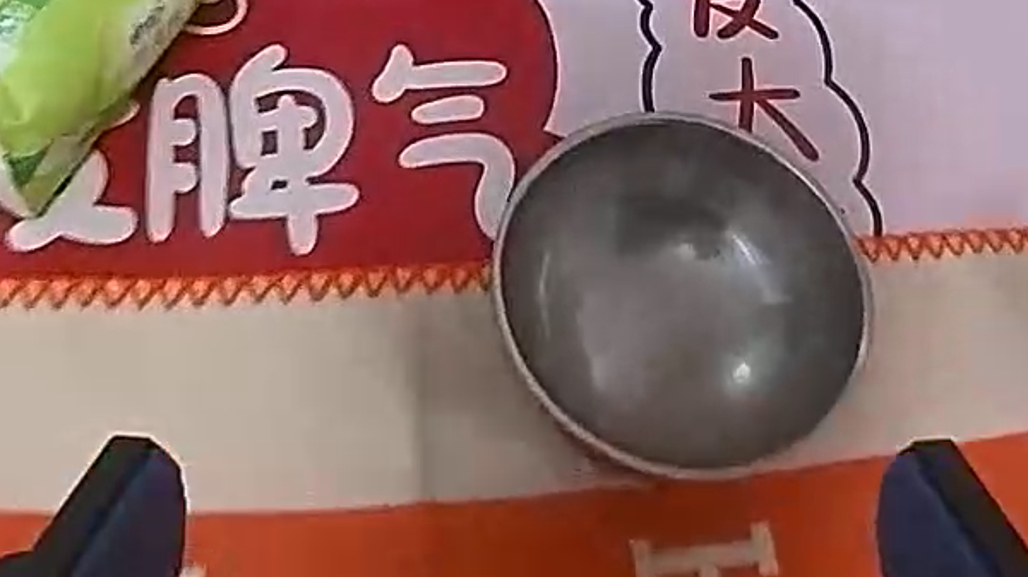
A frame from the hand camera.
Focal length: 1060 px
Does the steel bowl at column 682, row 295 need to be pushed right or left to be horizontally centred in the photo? left
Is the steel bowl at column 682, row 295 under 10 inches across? yes
